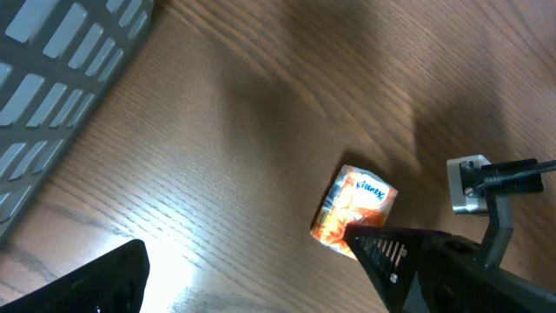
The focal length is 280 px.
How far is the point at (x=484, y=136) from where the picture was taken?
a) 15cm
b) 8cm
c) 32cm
c
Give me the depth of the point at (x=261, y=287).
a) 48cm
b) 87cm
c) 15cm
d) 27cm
d
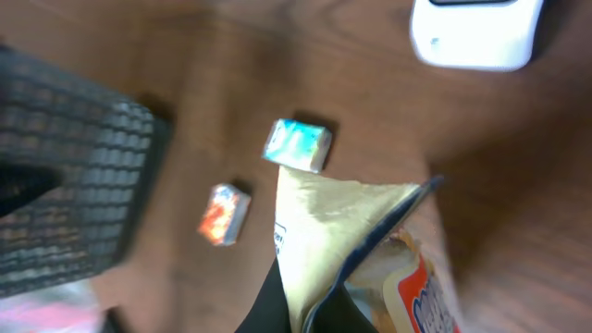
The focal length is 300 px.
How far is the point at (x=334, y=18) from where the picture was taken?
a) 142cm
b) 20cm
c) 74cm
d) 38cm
d
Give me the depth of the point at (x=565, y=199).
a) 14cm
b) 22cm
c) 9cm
b
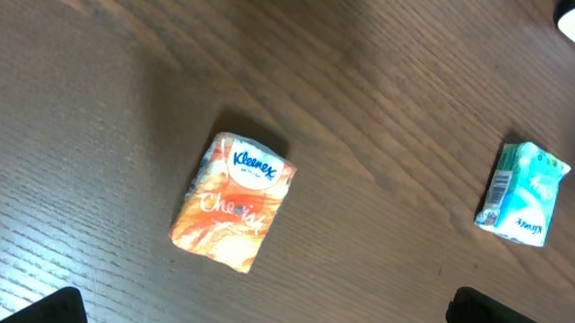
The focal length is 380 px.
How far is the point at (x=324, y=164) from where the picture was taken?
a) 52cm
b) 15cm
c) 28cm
c
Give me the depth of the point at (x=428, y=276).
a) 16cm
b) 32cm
b
